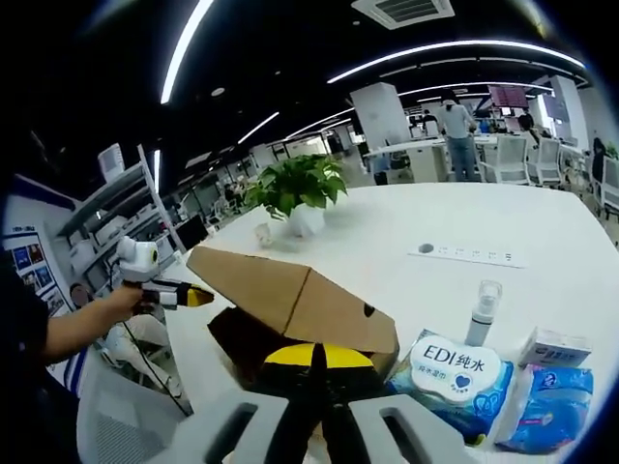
> Tell me which of the spot at pixel <369, 217> and the spot at pixel <173, 190> is more distant from the lens.
The spot at pixel <173, 190>.
> Tell me which of the spot at pixel <265, 146> and the spot at pixel <476, 316> is more distant from the lens.
The spot at pixel <265, 146>.
> Tell me which of the spot at pixel <302, 299> and the spot at pixel <200, 210> is more distant from the lens.
The spot at pixel <200, 210>.
> The spot at pixel <173, 190> from the spot at pixel <265, 146>, distance?
About 3.04 m.
> Next, the distance between the spot at pixel <302, 299> and the spot at pixel <476, 316>.
I'd say 0.20 m.
